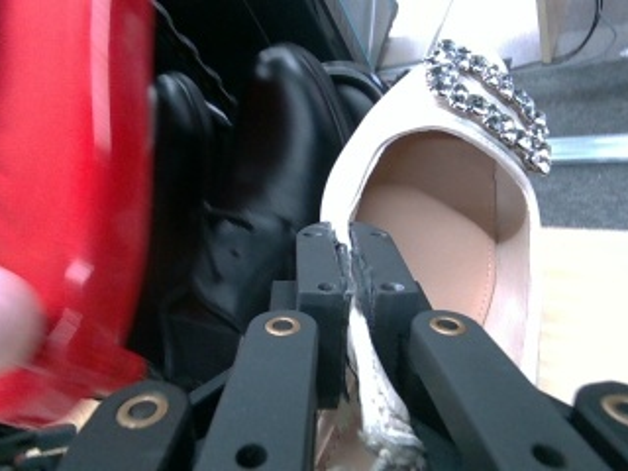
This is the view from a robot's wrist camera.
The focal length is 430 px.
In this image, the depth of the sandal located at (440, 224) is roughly 178 millimeters.
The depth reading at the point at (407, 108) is 144 millimeters.
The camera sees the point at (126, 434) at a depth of 52 millimeters.
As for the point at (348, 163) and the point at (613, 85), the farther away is the point at (613, 85).
